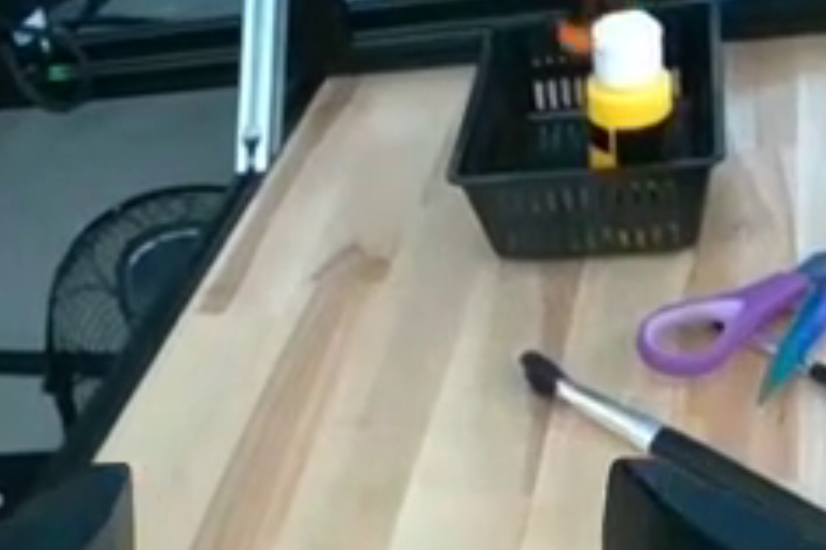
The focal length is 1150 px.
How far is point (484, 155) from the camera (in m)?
0.53
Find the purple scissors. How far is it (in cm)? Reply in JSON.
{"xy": [694, 334], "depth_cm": 44.5}
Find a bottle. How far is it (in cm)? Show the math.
Position in the image: (631, 78)
Opposite edges: (631, 12), (631, 162)
Span in the image = 162 − 12 = 150 px
Physical span ≈ 6.0 cm
Depth = focal length × physical span / span in the image = 1150 × 6.0 / 150 = 46.0 cm
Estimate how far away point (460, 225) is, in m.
0.55
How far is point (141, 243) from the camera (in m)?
1.26
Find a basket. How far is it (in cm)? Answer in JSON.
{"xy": [554, 208], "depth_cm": 48.4}
